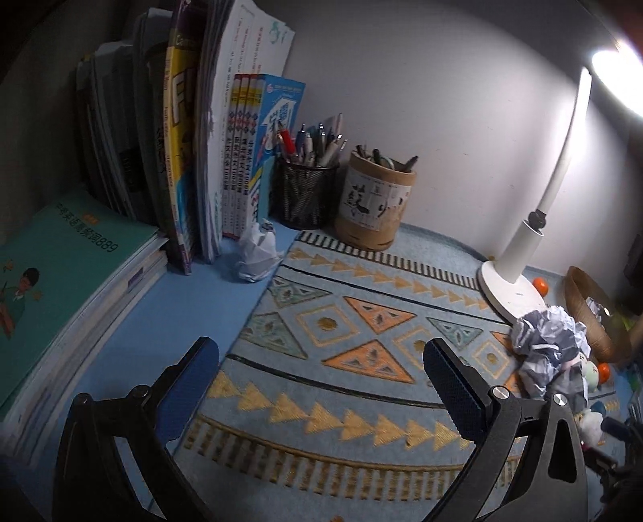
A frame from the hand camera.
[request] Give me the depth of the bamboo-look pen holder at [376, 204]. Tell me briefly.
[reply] Close to 0.304m.
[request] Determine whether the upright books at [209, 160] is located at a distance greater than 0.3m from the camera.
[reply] no
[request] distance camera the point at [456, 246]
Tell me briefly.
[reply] I'd say 0.404m.
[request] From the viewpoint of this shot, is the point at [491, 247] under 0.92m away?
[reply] yes
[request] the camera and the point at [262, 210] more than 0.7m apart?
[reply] no
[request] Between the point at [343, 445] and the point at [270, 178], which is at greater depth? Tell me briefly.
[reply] The point at [270, 178] sits farther back.
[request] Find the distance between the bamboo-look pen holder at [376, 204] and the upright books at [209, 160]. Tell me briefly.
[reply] Around 0.205m.
